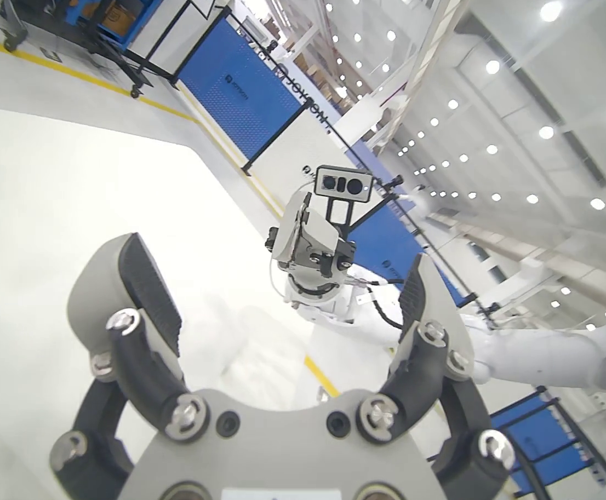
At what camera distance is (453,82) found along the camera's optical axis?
451.5 centimetres

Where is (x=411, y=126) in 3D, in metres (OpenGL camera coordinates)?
(2.515, 2.848, -6.037)

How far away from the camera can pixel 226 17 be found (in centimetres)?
288.2

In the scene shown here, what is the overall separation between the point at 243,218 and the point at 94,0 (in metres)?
2.908

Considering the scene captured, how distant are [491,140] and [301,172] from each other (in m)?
3.939

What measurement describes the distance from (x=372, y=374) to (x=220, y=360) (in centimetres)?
280.9

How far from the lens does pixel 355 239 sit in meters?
3.294

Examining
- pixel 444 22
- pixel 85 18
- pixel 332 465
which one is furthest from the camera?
pixel 444 22

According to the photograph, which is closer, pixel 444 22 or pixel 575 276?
pixel 444 22

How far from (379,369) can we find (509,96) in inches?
172.64

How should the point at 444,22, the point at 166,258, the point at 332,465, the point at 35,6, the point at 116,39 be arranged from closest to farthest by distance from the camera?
the point at 332,465, the point at 166,258, the point at 35,6, the point at 116,39, the point at 444,22

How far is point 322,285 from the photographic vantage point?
0.304 meters

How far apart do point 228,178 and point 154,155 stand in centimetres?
242.5

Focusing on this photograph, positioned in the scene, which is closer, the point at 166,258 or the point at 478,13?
the point at 166,258

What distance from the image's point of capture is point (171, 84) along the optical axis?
3.179 metres

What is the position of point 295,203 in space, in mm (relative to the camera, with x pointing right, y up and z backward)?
(-6, 37, -208)

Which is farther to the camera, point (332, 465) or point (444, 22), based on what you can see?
point (444, 22)

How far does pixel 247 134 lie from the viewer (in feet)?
10.698

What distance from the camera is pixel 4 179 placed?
251 mm

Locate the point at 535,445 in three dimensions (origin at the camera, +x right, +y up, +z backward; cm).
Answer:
(321.7, -270.0, -347.2)

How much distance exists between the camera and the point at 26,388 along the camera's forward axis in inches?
7.16

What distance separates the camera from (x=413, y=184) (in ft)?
21.004

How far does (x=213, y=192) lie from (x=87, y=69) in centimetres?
226.1
